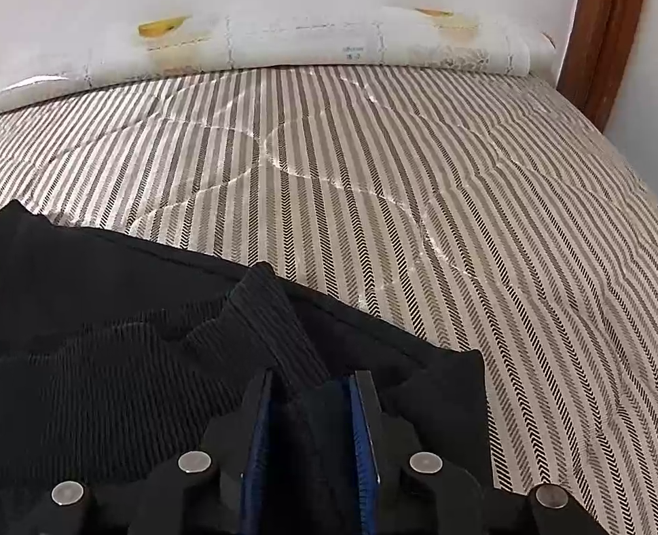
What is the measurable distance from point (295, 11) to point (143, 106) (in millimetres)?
153

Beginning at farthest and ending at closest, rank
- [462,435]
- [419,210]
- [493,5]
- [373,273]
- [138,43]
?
[493,5] > [138,43] > [419,210] > [373,273] > [462,435]

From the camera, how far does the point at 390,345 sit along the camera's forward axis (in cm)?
13.8

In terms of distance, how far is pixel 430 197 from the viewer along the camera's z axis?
0.671 feet

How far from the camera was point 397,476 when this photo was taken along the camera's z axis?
0.246ft

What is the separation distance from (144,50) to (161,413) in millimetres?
289

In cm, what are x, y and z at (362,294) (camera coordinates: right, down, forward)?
(1.3, 1.0, 16.3)

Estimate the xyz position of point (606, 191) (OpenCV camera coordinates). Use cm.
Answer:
(17.8, -4.9, 22.3)

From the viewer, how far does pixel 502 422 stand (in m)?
0.13

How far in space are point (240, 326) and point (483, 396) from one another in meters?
0.08

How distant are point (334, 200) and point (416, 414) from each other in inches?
4.47

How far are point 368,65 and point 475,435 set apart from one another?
0.30 meters

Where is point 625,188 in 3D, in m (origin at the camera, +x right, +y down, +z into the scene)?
(0.200, -0.054, 0.228)

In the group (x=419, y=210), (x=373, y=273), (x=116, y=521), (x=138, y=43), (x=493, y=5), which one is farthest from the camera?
(x=493, y=5)

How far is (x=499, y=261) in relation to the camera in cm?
17.8

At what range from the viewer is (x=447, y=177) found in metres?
0.22

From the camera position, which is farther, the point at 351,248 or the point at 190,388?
the point at 351,248

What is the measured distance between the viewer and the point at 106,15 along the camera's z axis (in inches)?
11.60

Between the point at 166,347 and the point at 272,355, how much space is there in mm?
37

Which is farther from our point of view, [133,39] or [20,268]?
[133,39]

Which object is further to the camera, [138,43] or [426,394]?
[138,43]

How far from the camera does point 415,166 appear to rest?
0.723ft

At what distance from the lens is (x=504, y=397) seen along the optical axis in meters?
0.14
